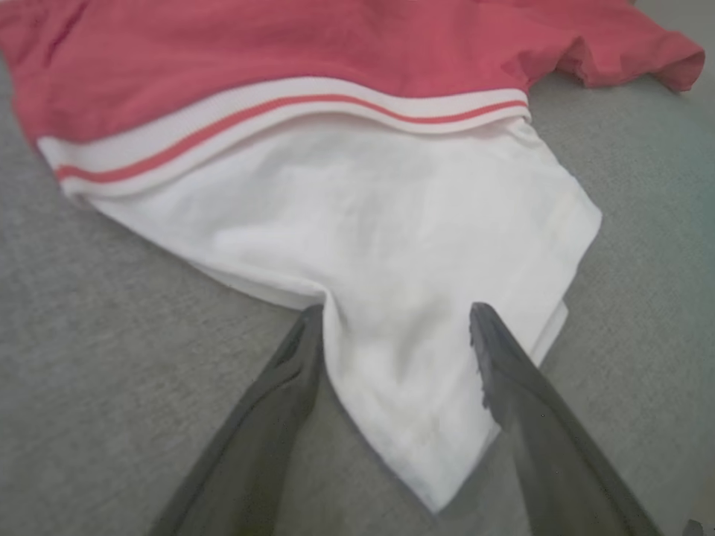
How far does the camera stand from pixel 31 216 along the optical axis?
0.087m

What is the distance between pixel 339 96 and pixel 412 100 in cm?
3.3

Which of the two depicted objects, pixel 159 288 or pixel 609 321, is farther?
pixel 609 321

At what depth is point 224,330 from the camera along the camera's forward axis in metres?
0.089

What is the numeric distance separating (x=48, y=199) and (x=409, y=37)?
0.465ft

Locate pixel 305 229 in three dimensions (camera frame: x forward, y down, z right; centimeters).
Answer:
(10.6, -1.1, -1.4)

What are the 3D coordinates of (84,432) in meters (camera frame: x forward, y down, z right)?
(0.074, 0.032, -0.054)

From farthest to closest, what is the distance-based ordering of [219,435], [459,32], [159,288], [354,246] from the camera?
[459,32], [354,246], [159,288], [219,435]

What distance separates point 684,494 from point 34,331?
0.671 feet

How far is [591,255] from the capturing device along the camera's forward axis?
14.4cm

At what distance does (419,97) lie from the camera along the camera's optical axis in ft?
0.468

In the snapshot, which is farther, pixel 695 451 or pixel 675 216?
pixel 675 216

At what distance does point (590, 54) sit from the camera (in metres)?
0.194

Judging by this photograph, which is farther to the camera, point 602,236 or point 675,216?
point 675,216

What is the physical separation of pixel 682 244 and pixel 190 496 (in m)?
0.232

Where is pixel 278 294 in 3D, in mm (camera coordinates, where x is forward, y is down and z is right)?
(99, 7, -21)

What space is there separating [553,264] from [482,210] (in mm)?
32

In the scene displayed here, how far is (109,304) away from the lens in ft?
0.268

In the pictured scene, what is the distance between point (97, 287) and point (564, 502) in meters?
0.100

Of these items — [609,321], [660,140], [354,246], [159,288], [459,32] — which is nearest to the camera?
[159,288]

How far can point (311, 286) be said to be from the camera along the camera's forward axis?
0.326 feet

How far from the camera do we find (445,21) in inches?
6.54

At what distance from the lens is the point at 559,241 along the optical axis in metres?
0.129
